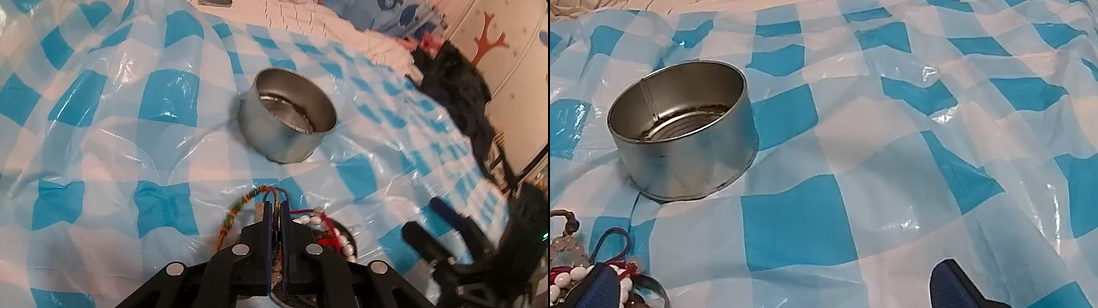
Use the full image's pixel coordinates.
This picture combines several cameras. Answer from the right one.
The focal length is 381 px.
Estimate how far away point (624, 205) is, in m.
0.245
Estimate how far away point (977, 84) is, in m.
0.273
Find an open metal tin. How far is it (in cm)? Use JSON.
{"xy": [684, 143], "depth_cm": 21.5}
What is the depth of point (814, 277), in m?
0.178
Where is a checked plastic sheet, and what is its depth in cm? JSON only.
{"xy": [895, 179], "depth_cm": 19.5}
